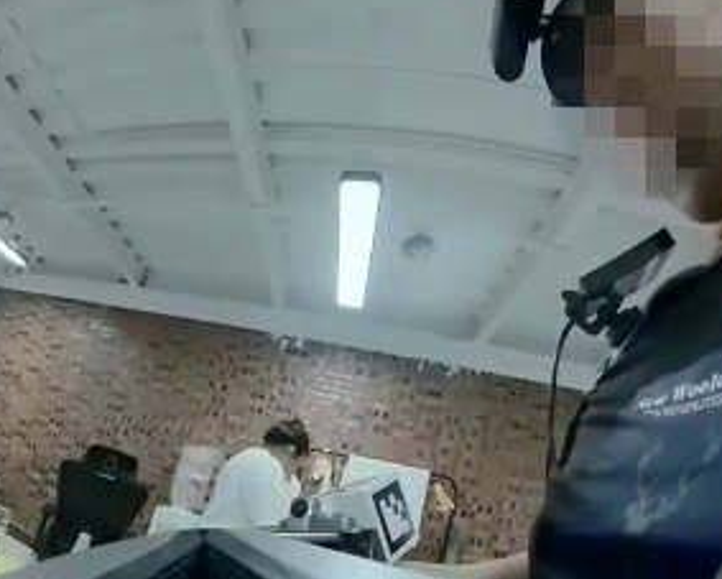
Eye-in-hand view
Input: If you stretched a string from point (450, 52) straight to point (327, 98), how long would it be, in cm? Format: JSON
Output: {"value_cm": 60.3}
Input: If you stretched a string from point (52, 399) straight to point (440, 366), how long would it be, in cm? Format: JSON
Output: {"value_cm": 351.8}
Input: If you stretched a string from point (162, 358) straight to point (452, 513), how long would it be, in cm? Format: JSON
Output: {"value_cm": 260.1}
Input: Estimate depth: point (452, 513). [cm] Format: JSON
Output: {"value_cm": 237.0}
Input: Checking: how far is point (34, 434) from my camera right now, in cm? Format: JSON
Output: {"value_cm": 247.1}
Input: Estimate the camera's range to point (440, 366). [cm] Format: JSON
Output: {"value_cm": 327.4}
